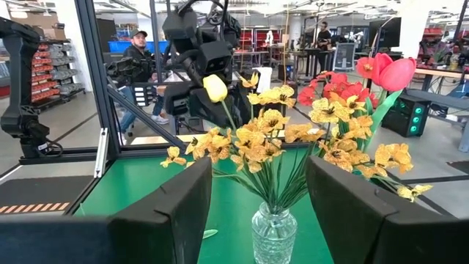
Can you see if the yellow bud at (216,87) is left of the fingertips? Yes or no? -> Yes
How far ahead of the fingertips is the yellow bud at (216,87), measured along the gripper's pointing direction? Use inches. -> I'd say 11.8 inches.
